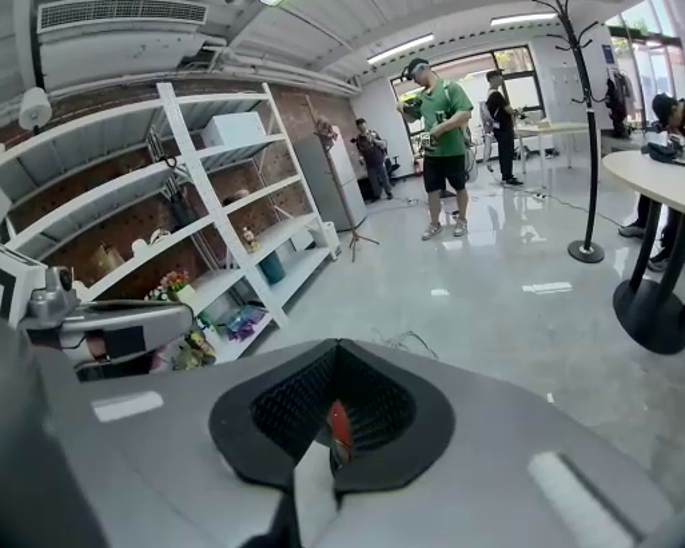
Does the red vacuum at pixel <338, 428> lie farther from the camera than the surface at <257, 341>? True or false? False
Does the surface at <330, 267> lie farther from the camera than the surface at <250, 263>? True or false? True
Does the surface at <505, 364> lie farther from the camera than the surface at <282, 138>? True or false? False
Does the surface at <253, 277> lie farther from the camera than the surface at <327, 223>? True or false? False
